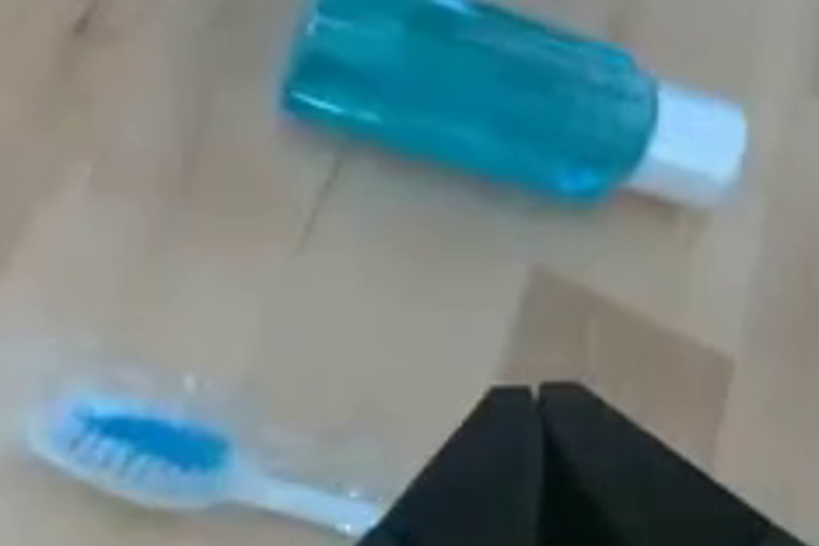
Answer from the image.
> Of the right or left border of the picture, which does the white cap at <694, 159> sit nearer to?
right
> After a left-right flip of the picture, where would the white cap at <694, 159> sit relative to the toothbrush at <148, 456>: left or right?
left
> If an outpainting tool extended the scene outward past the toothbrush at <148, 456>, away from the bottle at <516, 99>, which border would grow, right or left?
left
